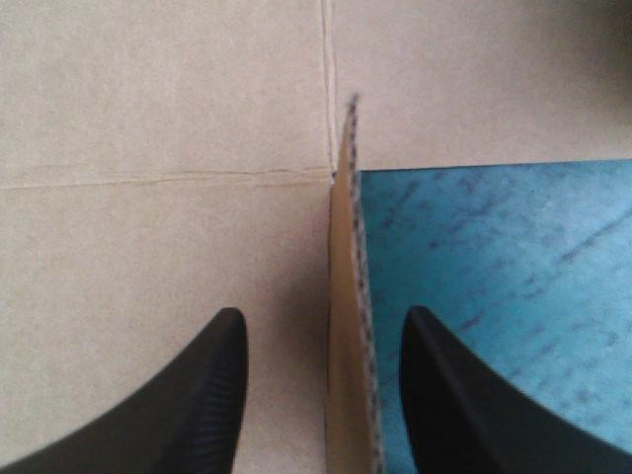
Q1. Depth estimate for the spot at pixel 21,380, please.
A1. 18.7 centimeters

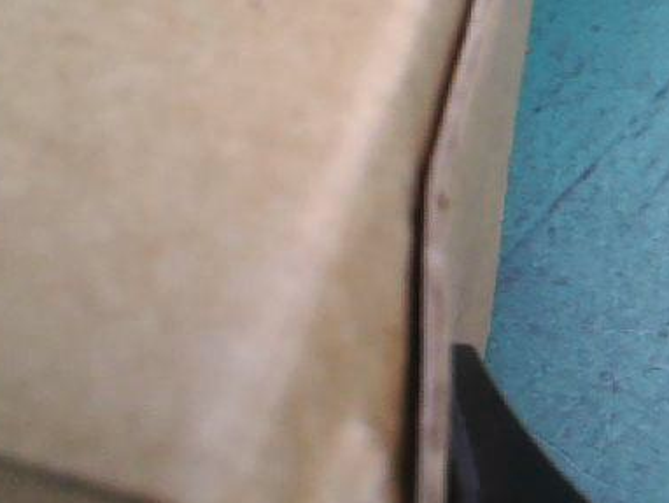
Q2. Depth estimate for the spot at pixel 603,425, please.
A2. 23.7 centimeters

